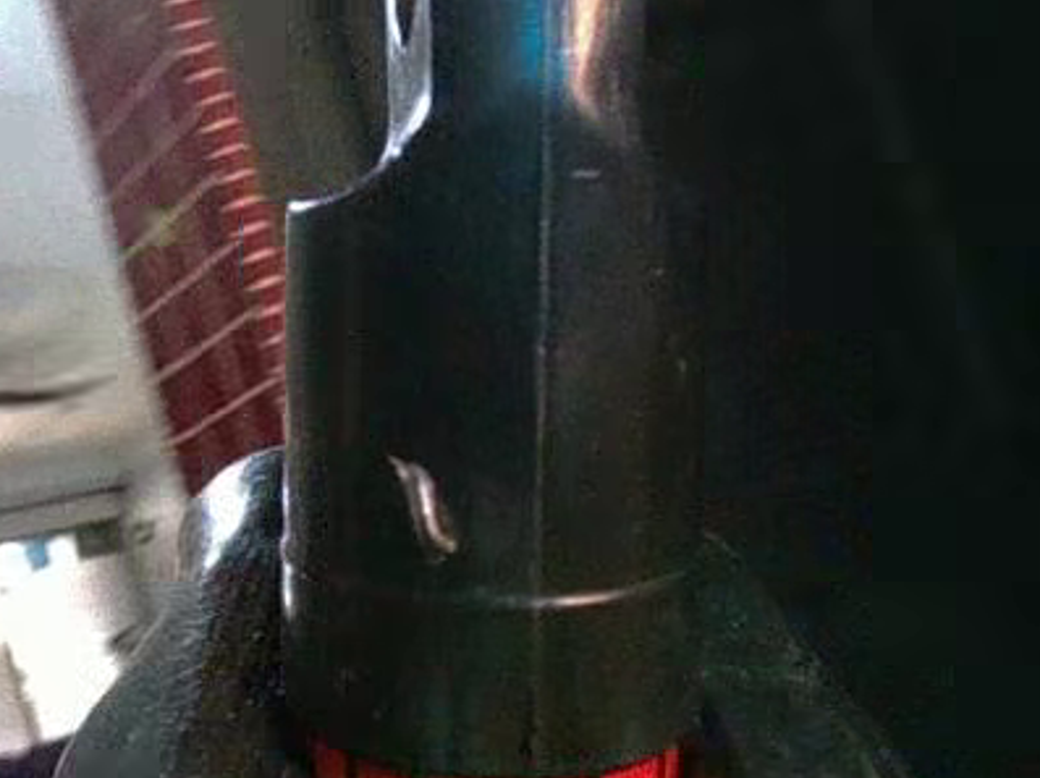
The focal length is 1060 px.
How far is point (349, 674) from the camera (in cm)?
5.9
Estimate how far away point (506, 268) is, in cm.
5.6
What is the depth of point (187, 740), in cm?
6.0
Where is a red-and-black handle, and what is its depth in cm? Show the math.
Position in the image: (493, 378)
Edge pixels: (288, 452), (694, 458)
Apparent size = sqrt((694 - 288)**2 + (458 - 452)**2) = 406 px
Real size ~ 2.3 cm
Depth = focal length * real size / apparent size = 1060 * 2.3 / 406 = 6.0 cm
